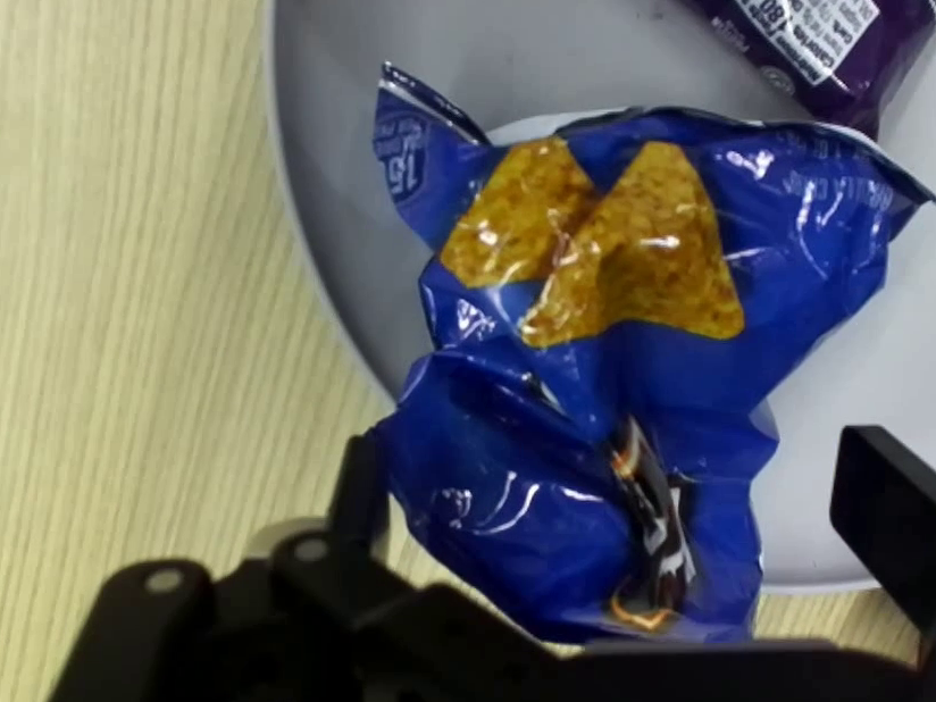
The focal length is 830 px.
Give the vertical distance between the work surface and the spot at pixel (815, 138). 1.7 in.
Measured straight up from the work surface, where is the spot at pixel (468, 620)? 5.4 in.
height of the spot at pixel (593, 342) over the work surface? 2.8 in.
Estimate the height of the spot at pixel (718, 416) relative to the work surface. 1.9 in.
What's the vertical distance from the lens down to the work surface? 8.6 in.
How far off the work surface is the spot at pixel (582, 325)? 2.9 in.
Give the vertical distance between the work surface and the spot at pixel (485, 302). 2.6 in.
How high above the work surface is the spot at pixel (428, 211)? 2.1 in.
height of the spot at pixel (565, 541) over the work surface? 2.7 in.
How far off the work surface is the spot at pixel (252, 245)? 0.0 in.
